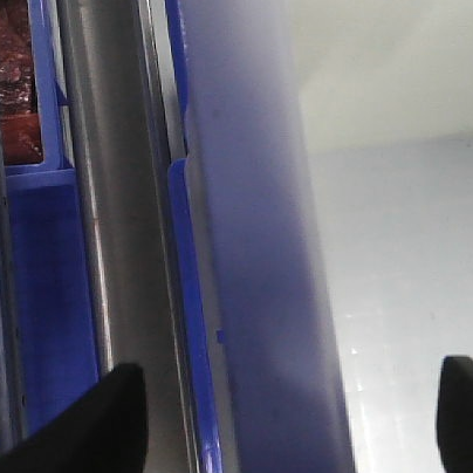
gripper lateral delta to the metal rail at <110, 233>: left 3.3 inches
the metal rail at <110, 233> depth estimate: 10.7 inches
